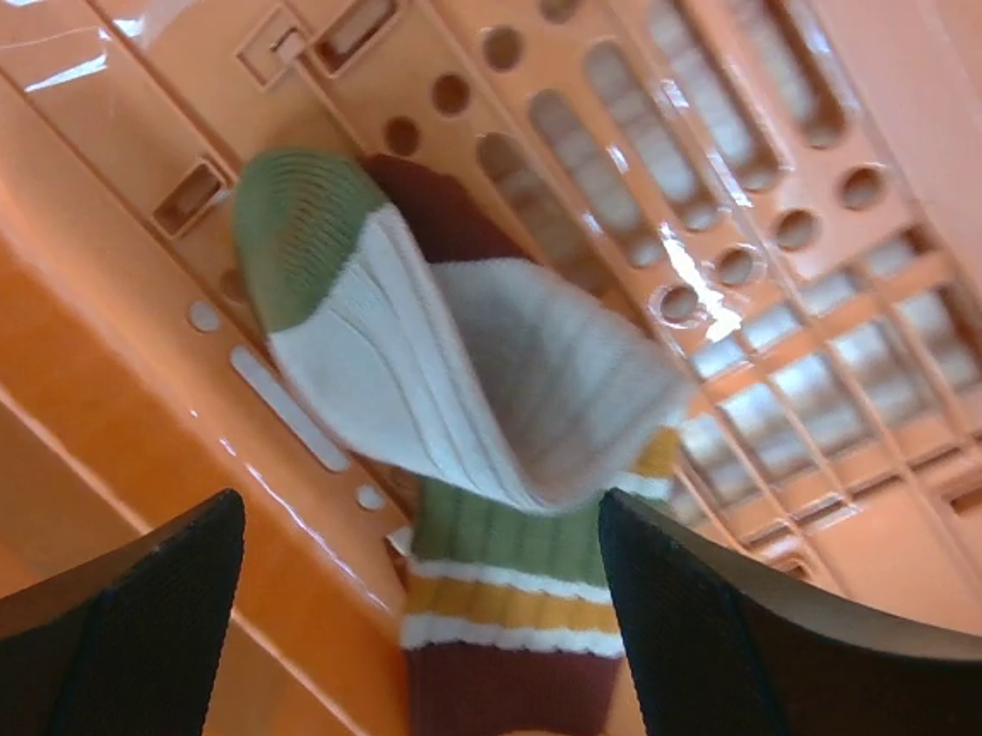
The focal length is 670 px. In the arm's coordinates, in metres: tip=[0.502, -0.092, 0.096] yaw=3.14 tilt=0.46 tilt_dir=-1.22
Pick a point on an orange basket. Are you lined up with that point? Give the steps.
Orange basket: at (59, 257)
Spot straight below the gripper: (430, 473)
Error right in the picture ≈ -0.116 m
Error up in the picture ≈ 0.041 m
Picture right, in the arm's axes = (cos(yaw), sin(yaw)) = (cos(3.14), sin(3.14)) = (-1.000, 0.002)
Picture up, in the arm's axes = (-sin(yaw), cos(yaw)) = (-0.002, -1.000)
Move = error right · picture right + error up · picture up = -0.116 · (-1.000, 0.002) + 0.041 · (-0.002, -1.000) = (0.116, -0.041) m
Target = tip + move = (0.502, -0.092) + (0.116, -0.041) = (0.618, -0.133) m
Length of the move = √(0.116² + (-0.041)²) = 0.123 m
Lined up (within 0.02 m)? 0.123 ≥ 0.02, so no
